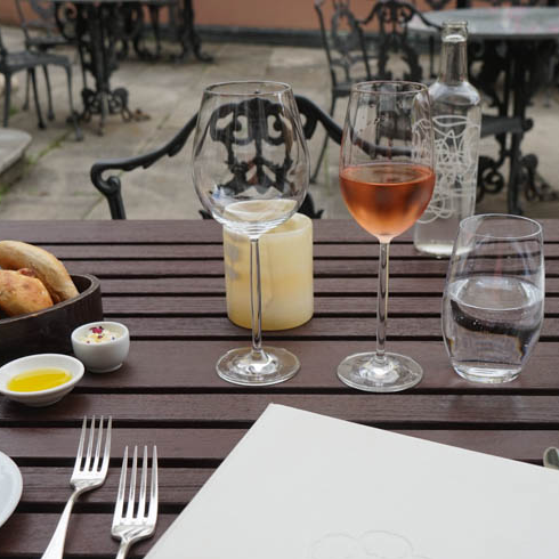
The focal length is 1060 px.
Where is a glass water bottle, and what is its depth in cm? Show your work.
Location: (451, 145)
Endpoints: (442, 254), (462, 22)
Apparent span = sqrt((462 - 442)^2 + (254 - 22)^2) = 233 px
Real span ≈ 22.0 cm
Distance = focal length * real span / apparent span = 1060 * 22.0 / 233 = 100.1 cm
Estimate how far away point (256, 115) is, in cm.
72.4
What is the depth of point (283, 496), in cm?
58.7
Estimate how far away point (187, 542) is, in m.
0.553
